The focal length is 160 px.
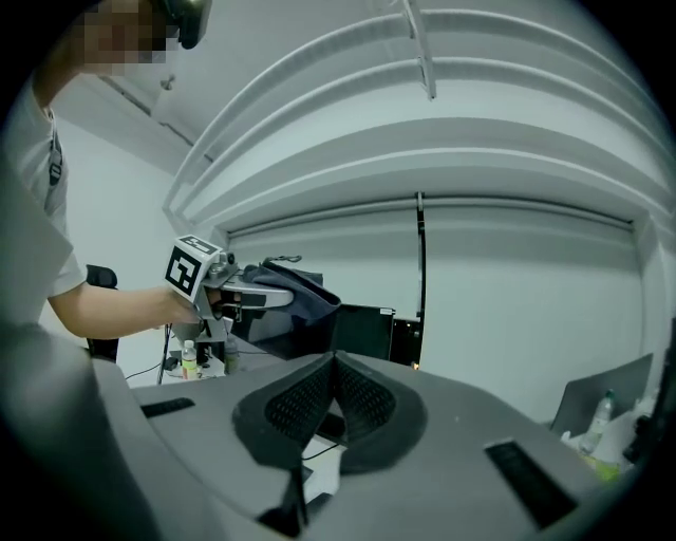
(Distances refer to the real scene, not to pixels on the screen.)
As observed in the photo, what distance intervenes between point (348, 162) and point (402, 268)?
63.7 centimetres

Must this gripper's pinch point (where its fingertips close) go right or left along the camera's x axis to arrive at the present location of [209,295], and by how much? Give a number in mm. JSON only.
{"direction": "left", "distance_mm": 170}

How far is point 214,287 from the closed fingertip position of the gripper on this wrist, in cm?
17.2

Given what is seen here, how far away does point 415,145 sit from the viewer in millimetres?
597

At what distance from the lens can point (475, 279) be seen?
54.9cm

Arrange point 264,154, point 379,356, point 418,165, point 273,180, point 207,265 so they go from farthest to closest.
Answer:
point 273,180
point 264,154
point 418,165
point 379,356
point 207,265

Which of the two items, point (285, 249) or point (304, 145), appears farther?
point (285, 249)

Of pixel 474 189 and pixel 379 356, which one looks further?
pixel 474 189

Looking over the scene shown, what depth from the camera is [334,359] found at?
0.332 feet

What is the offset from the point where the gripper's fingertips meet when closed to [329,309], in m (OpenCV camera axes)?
(-0.006, 0.001, 0.122)

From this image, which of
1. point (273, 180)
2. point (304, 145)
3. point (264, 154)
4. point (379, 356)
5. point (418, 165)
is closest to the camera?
point (379, 356)

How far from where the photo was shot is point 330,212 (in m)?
0.91

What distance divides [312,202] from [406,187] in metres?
0.53

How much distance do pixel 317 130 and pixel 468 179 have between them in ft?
2.53

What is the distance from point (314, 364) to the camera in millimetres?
92

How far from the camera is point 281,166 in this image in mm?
856

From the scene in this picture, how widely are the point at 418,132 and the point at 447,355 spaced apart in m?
0.97

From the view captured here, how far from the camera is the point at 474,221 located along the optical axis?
0.59 metres

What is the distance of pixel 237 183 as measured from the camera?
1027 millimetres

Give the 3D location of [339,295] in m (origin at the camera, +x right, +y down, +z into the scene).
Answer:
(0.008, 0.119, 0.812)

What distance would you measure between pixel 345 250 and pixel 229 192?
1.14 m

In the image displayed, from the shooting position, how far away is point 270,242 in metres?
1.14

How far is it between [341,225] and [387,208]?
269mm

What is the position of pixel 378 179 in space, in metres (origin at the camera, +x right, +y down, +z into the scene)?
(0.184, -0.423, 0.655)

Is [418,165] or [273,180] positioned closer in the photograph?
[418,165]

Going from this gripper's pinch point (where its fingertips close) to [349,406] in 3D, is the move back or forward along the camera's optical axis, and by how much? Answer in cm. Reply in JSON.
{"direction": "back", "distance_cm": 2.0}

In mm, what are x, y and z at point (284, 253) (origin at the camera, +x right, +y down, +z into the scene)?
(-363, -129, 1052)
